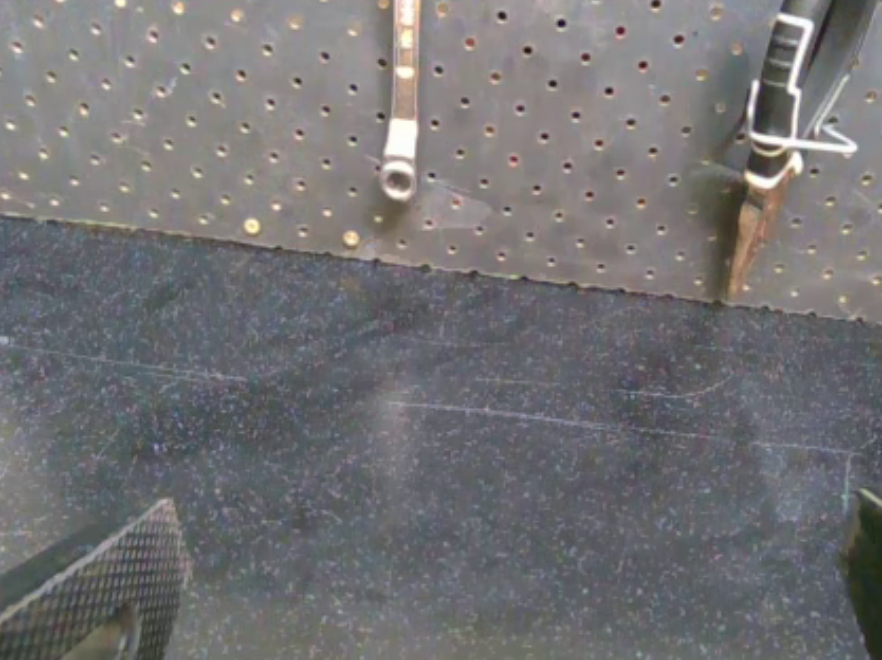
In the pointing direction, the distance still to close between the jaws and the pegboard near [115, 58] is 244 millimetres.
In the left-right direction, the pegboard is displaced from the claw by 192 millimetres left.
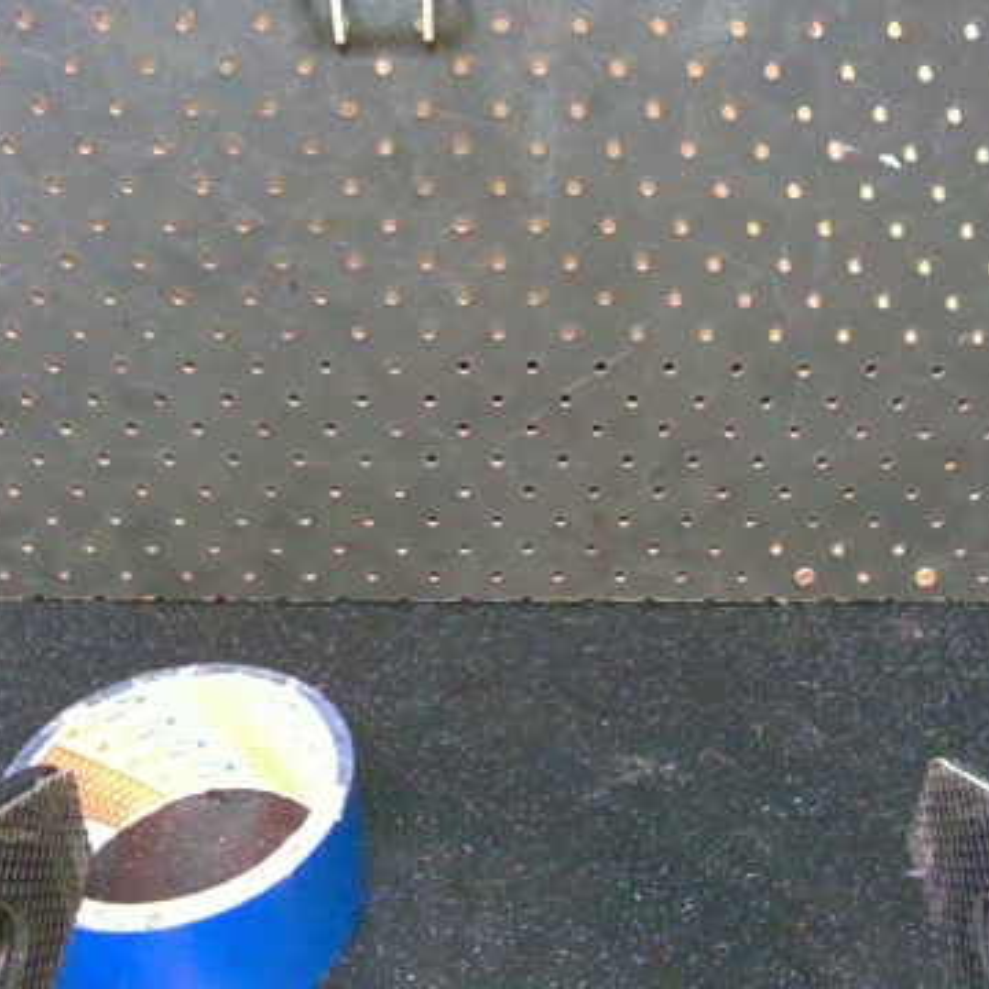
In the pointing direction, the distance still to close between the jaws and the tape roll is 138 millimetres.
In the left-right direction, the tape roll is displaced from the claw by 98 millimetres left.
